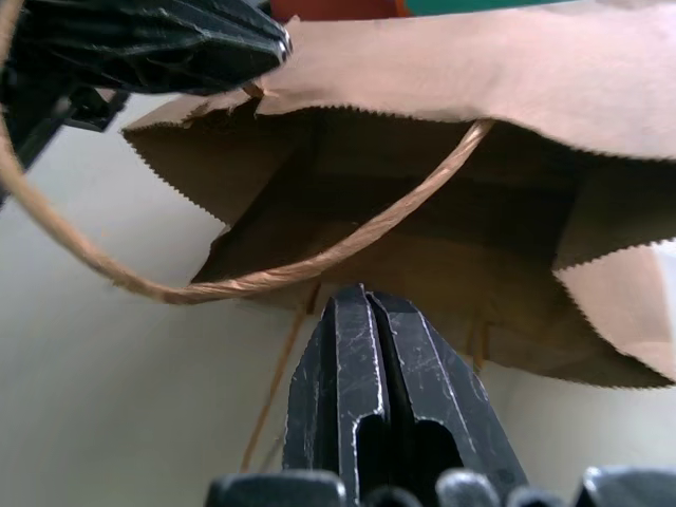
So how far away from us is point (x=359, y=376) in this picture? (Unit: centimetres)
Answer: It's roughly 6.2 centimetres from the lens.
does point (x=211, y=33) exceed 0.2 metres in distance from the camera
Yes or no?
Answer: no
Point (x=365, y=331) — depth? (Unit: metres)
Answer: Roughly 0.070 metres.
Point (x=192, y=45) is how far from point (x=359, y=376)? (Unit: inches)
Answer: About 3.7 inches, straight-line.
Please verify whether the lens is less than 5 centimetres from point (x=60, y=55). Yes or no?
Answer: no
